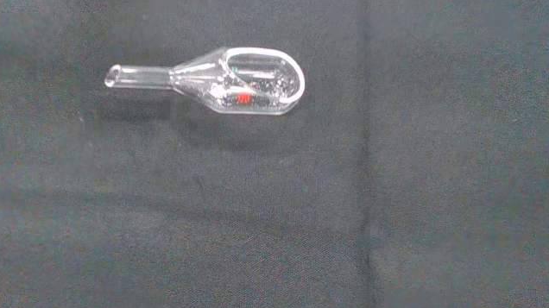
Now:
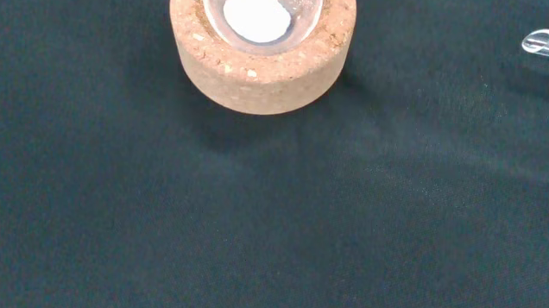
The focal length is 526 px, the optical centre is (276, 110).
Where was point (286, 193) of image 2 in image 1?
out of view
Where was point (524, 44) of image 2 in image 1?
[105, 80]
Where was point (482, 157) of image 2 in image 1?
[70, 183]
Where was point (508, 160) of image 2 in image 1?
[93, 181]
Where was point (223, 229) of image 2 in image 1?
out of view
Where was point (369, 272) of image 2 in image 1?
out of view
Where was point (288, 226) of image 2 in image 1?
out of view
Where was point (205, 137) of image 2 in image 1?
out of view
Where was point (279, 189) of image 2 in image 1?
out of view
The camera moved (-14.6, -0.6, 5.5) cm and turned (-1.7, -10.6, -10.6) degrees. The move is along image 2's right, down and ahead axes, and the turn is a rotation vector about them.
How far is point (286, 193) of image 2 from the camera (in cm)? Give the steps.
In image 1: out of view, so can't triangulate
Estimated depth ≈ 21.5 cm
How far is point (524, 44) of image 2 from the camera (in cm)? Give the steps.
In image 1: (105, 80)
Lens distortion: small
Without the rotation = (105, 80) rotated by (1.7, 10.6, 10.6) degrees = (216, 45)
Parallax in x = 216 - 524 = -308 px
Pixels from centre = 216 - 276 = -60 px
Depth = (focal length · move right - pixels from centre · move ahead) / parallax = (526 · (-14.6) - (-60) · 5.5) / (-308) = (-7679.6 - (-330)) / (-308) = -7349.6 / (-308) = 23.9 cm
